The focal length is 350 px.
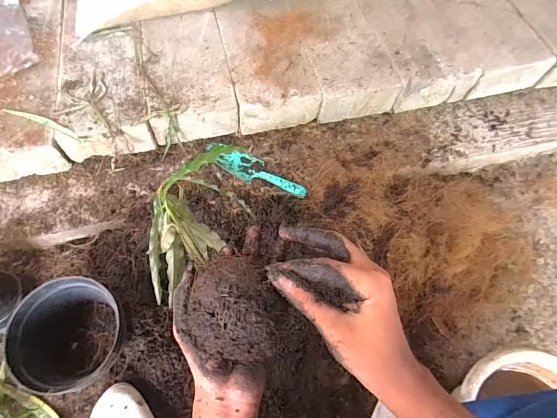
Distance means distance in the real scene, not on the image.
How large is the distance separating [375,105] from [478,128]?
27.0cm

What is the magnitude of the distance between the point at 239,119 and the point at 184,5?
0.353m

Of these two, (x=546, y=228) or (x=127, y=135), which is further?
(x=546, y=228)

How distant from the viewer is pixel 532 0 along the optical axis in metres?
0.973

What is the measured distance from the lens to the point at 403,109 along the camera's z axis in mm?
897

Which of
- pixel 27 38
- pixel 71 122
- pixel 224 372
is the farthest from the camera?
pixel 27 38

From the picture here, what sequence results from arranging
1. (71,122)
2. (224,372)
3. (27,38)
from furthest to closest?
(27,38), (71,122), (224,372)

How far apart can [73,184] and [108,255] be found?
0.195 m

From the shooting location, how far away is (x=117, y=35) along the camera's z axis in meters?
0.848

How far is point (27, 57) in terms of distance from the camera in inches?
31.06

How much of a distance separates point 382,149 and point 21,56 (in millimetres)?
918

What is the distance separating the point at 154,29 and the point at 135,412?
2.888ft

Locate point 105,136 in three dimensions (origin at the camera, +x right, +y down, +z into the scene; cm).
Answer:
(-39.0, -16.2, 74.0)

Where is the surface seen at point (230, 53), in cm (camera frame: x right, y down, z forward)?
(-12.4, -39.4, 84.6)

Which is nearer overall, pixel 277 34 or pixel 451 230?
pixel 451 230

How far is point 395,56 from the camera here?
867mm

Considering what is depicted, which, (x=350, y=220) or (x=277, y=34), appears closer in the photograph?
(x=350, y=220)

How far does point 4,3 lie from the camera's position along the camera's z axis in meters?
0.871

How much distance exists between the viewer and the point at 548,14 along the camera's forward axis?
943 mm

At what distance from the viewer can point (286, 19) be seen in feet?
2.929

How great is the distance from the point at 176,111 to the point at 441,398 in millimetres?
682

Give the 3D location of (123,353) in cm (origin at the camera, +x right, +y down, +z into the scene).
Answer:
(-30.0, 27.7, 66.0)

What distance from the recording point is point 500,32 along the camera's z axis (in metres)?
0.912
